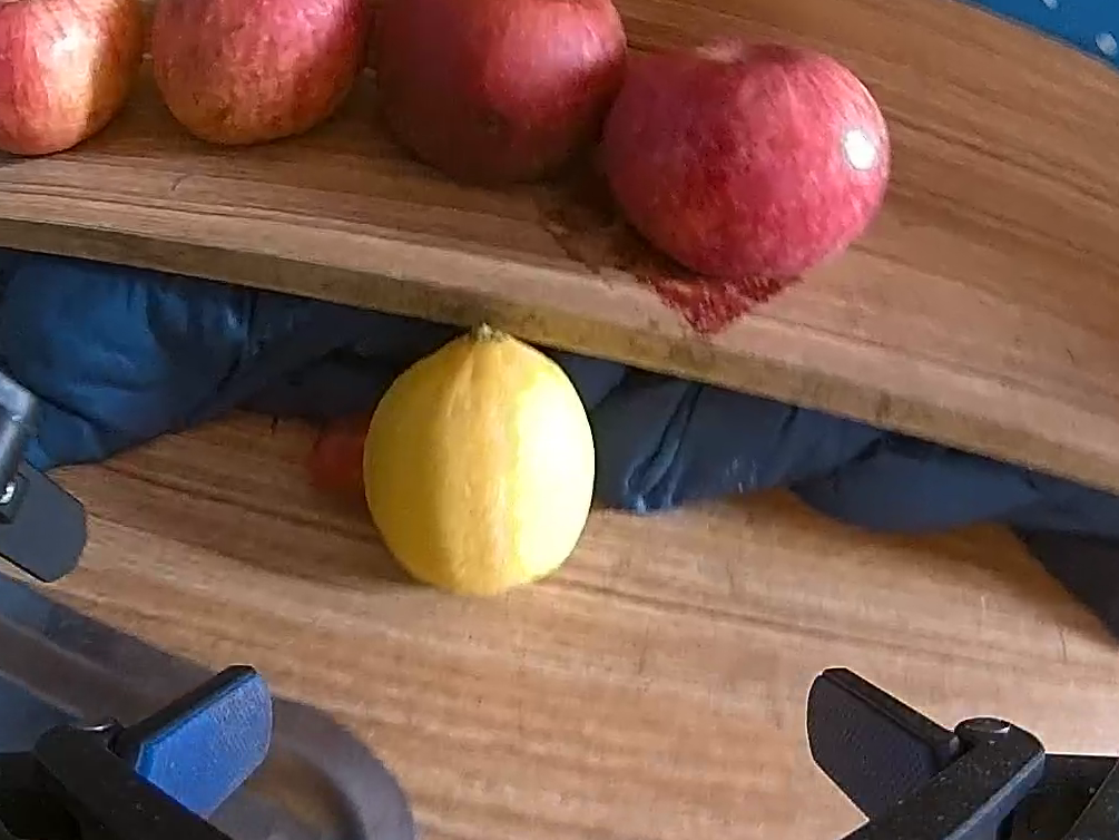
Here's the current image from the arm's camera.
What's the lemon at [475, 459]'s width, in mm?
That'd be about 56 millimeters.
Depth of the lemon at [475, 459] from the viewer, in mm?
It's 177 millimeters away.
